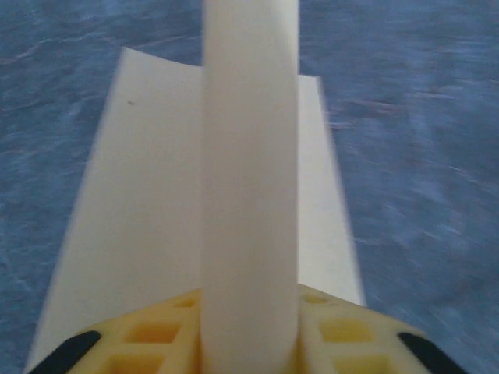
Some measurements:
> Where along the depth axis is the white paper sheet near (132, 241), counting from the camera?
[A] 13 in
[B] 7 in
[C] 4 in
[C] 4 in
